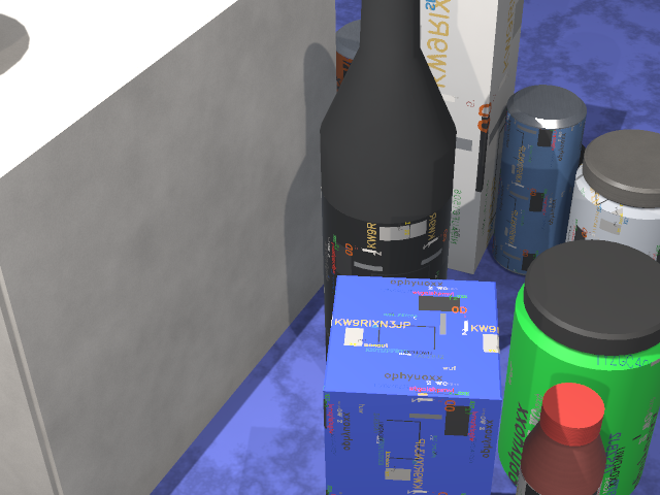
**Question:** What depth does the camera see the jar at <593, 343> at? Give it in inches.
**Answer:** The camera is 20.9 inches from the jar at <593, 343>.

**Question:** How far is the bottle at <564, 444> from the jar at <593, 343>? Give it in inches.
**Answer:** Just about 2.1 inches.

**Question:** What's the camera depth reading for the can at <536, 173>? Give it in inches.
**Answer:** I'd estimate 28.2 inches.

